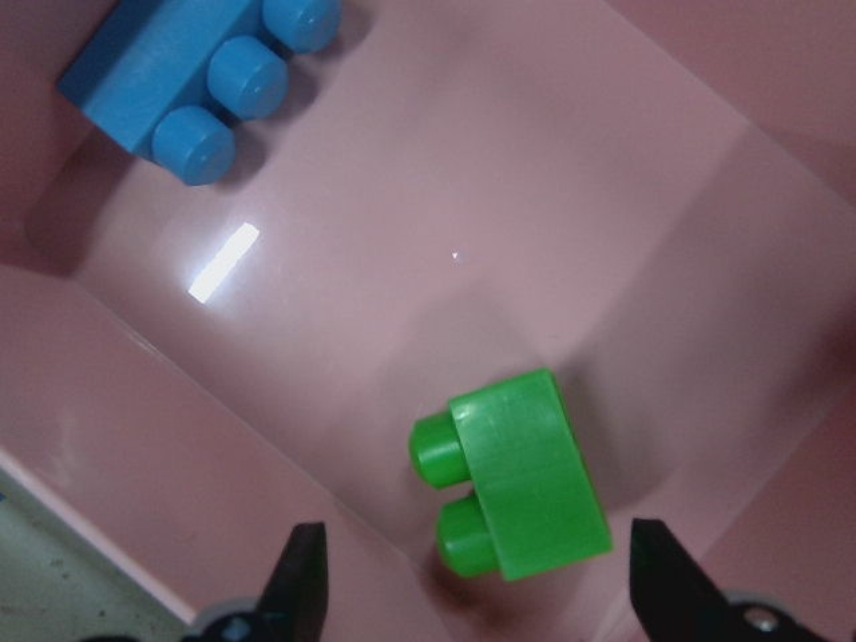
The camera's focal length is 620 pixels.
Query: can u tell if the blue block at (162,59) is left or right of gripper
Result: Aligning the TCP with the blue block at (162,59) requires a shift to the left.
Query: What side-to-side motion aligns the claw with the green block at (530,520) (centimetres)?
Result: Taken left-right from the claw, the green block at (530,520) is located 2.2 centimetres to the right.
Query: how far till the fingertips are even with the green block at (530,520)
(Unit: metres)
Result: Moving straight along its axis, the tool tip reaches the level of the green block at (530,520) after 0.053 metres.
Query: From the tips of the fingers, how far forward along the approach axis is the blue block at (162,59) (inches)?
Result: Along the tool axis, the blue block at (162,59) sits beyond the tool tip by 3.2 inches.
